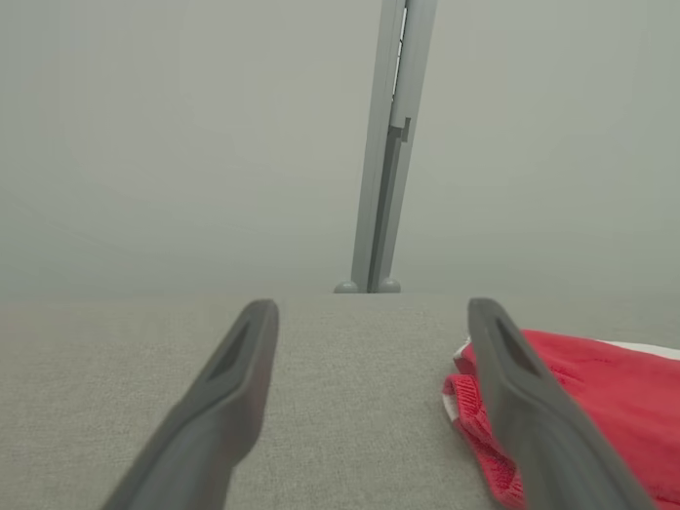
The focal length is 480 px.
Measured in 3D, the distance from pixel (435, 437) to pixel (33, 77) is 59.8 centimeters.
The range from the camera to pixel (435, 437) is 27.8 centimeters.
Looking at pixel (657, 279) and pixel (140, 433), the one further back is pixel (657, 279).
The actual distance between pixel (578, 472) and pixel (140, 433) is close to 26.0 centimeters.
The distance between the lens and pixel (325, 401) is 30.3 centimeters.
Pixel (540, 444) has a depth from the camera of 6.7 centimeters.
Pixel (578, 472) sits 6.1 centimeters from the camera.
